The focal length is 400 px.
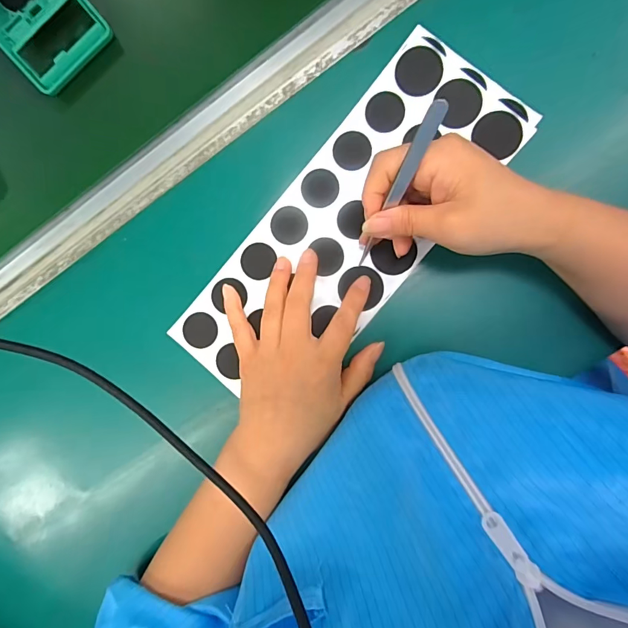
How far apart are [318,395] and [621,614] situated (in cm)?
17.7

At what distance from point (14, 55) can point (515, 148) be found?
412 millimetres

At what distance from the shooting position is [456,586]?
19.7 cm

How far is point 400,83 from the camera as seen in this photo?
11.94 inches

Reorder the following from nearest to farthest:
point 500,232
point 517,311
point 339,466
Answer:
point 500,232 → point 339,466 → point 517,311

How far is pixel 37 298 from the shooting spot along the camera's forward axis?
347 millimetres

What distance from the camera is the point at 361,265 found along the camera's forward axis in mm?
312

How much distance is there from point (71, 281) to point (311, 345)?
0.220m

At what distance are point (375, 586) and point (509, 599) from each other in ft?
0.229

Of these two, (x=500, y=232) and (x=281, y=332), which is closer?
(x=500, y=232)

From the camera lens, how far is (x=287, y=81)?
0.319 metres

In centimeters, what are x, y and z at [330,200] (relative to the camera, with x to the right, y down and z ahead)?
(1.2, -8.8, 31.1)

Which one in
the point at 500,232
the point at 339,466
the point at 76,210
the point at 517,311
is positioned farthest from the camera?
the point at 76,210

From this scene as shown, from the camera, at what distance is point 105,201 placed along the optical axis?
0.340m

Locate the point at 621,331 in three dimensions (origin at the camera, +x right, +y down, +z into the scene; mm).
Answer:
(210, 12, 272)

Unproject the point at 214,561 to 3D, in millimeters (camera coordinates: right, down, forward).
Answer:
(-70, 172, 279)

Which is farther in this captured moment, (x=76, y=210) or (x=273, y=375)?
(x=76, y=210)

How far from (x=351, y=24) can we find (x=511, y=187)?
192 mm

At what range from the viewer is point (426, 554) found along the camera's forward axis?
0.214 m

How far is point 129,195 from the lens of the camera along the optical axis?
337mm

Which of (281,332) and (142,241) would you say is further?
(142,241)

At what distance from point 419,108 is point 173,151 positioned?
0.201 metres

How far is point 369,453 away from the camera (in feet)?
0.842
